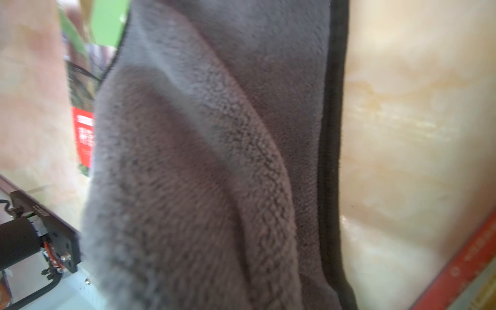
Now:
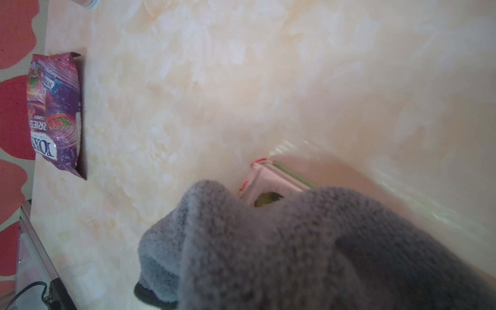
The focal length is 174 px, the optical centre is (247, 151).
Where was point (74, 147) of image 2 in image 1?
out of view
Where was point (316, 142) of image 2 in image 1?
out of view
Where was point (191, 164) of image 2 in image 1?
out of view
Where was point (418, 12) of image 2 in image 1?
out of view
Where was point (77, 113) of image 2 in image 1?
out of view
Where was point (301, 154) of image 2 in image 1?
out of view
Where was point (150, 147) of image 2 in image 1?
out of view
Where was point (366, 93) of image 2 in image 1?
out of view
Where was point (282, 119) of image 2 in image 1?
out of view
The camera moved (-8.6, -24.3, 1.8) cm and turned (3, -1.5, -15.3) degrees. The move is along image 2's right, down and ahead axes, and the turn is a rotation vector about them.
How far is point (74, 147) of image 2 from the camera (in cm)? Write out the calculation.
In image 1: out of view, so can't triangulate
Depth by eye ≈ 23.2 cm
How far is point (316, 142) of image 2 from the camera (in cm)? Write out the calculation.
In image 1: out of view, so can't triangulate
Depth by eye ≈ 11.3 cm
